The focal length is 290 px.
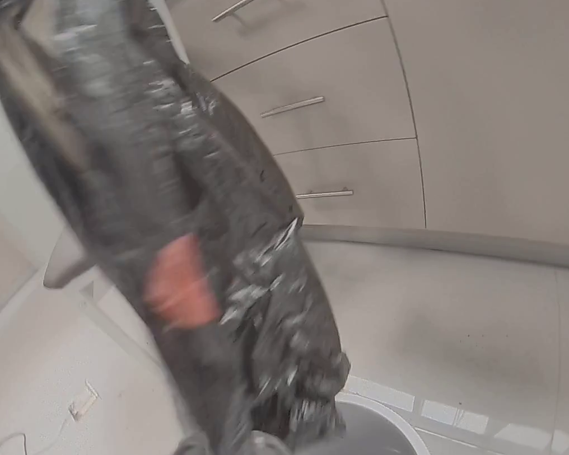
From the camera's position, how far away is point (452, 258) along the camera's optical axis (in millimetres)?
717

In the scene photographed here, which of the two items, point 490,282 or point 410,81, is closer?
point 410,81

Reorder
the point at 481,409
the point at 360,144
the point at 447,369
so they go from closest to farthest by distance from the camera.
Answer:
the point at 481,409 < the point at 447,369 < the point at 360,144

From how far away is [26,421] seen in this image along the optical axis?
0.650 metres

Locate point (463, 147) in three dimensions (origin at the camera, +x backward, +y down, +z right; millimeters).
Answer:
(-515, -155, 333)

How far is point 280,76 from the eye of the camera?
586 millimetres

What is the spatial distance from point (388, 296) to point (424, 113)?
0.410 metres

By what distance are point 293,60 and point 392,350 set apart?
2.015ft

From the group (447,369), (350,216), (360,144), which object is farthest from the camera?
(350,216)

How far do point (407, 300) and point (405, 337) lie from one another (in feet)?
0.331

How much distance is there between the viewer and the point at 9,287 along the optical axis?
1650mm

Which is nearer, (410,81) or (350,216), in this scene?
(410,81)

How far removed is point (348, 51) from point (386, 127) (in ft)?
0.512

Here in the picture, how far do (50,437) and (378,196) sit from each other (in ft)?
3.998

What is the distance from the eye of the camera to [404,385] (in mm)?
505

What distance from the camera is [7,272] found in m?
1.641

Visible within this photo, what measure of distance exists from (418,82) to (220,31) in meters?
0.392

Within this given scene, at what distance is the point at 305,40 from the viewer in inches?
20.35

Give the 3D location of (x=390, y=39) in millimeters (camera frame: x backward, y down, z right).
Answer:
(-456, -316, 185)

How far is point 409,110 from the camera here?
1.718ft

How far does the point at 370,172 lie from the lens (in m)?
0.650

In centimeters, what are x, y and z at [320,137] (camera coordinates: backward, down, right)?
(-64.8, -19.6, 8.2)

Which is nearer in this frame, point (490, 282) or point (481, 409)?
point (481, 409)
